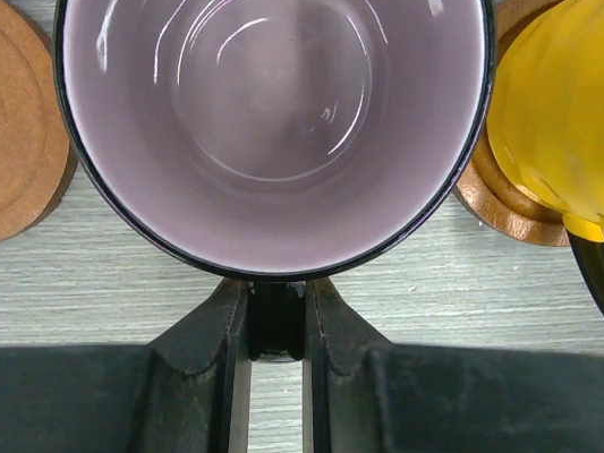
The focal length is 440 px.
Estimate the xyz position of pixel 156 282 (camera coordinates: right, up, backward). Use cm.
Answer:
(-6.6, -2.6, -19.9)

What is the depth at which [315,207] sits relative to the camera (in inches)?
4.24

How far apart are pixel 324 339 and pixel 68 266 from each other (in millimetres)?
157

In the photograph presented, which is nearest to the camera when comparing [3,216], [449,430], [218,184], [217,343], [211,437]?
[449,430]

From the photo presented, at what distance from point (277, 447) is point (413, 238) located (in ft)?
0.406

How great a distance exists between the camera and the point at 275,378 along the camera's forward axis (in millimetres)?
212

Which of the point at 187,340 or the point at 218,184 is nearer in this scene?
the point at 187,340

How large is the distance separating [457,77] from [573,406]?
75mm

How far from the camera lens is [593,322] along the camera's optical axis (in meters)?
0.214

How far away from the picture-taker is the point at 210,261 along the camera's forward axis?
9.2 cm

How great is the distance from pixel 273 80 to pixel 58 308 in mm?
153

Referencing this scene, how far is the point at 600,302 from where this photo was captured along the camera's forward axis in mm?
161

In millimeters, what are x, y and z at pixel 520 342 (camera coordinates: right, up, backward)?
(104, -55, -215)

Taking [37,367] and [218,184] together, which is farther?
[218,184]

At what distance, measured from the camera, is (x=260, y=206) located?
0.109 m

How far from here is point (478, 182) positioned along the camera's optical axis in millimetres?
186

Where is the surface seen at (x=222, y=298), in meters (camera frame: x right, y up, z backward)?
(-0.020, -0.018, -0.109)

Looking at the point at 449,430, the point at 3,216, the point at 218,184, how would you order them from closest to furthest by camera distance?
the point at 449,430
the point at 218,184
the point at 3,216

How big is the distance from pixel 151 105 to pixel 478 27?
2.94 inches

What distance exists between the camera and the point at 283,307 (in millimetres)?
113

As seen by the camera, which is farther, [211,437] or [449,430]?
[211,437]

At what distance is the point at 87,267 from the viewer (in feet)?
0.644
